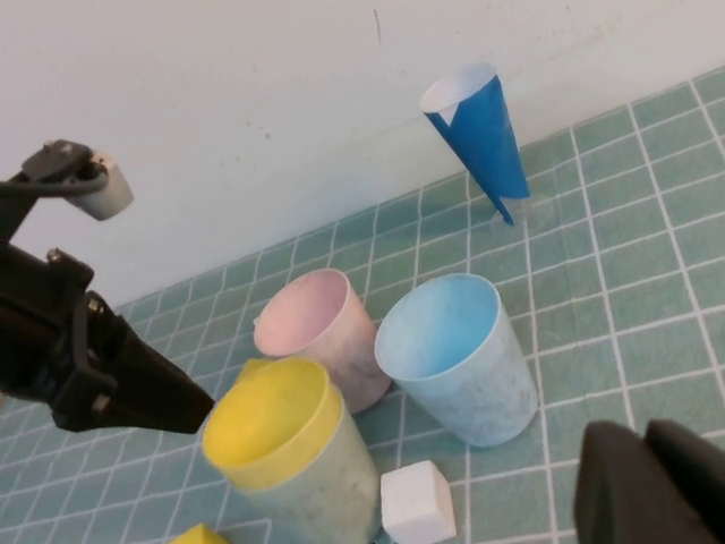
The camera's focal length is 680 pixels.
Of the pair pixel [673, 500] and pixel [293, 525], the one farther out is pixel [293, 525].
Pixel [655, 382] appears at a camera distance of 376 millimetres.
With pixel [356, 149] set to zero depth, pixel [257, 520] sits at -184 millimetres.
